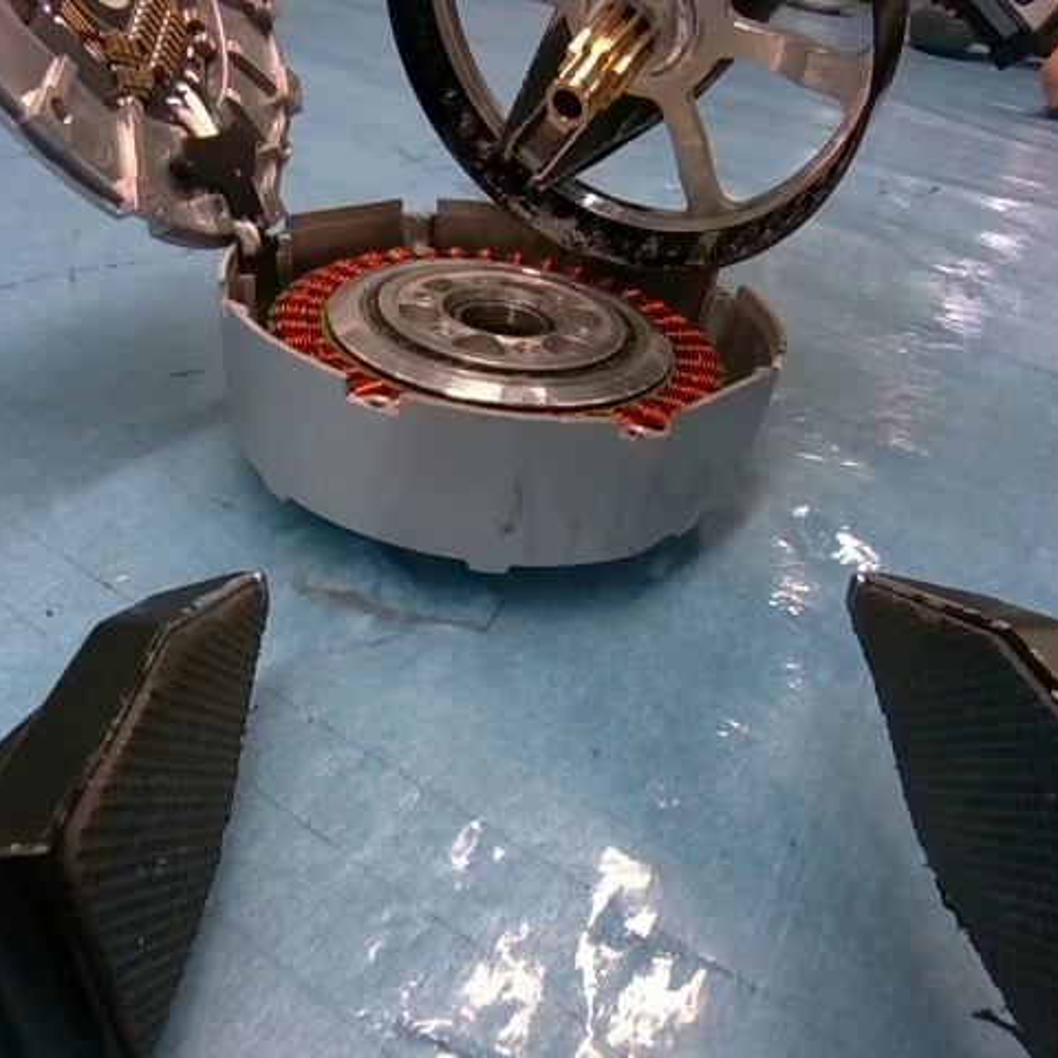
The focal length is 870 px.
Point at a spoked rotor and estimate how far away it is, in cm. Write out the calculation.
Position in the image: (622, 67)
Edge pixels: (437, 134), (862, 134)
Apparent size = 862 - 437 = 425 px
True size ≈ 7.7 cm
Distance from the camera = focal length · true size / apparent size = 870 · 7.7 / 425 = 15.8 cm
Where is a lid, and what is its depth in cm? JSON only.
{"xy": [157, 104], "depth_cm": 13.8}
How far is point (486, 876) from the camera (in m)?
0.097
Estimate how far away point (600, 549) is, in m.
0.125
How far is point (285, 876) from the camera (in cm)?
9.4
